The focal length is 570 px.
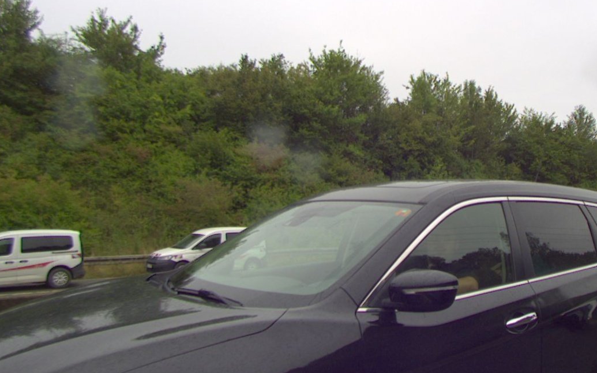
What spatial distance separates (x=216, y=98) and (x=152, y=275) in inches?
1320

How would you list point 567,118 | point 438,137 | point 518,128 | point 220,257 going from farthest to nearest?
point 567,118
point 518,128
point 438,137
point 220,257

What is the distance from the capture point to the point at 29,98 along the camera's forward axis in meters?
33.7

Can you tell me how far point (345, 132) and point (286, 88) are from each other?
6093mm

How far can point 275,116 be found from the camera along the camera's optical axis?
3659 cm

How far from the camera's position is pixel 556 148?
50.9 meters

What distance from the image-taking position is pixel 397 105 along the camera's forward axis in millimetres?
44731

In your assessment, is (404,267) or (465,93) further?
(465,93)

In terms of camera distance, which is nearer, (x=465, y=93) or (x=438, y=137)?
(x=438, y=137)

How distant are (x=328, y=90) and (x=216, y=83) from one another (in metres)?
7.45

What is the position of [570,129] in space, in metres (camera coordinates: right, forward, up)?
(27.21, 54.29, 5.57)

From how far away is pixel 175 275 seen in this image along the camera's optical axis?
3.21 metres

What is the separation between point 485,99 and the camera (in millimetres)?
56783

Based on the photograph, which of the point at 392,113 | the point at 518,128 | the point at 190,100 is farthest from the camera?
the point at 518,128

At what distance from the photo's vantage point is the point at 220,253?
344 centimetres

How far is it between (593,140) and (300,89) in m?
38.1

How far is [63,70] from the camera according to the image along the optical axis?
34913mm

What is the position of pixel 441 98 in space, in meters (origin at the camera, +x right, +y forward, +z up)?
(12.57, 49.22, 7.47)

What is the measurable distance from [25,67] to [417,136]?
83.9ft

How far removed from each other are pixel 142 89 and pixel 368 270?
3358cm

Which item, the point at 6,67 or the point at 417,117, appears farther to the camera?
the point at 417,117

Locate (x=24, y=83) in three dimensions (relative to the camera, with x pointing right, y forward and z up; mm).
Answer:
(-14708, 34154, 5385)

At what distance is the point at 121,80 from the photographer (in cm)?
3492
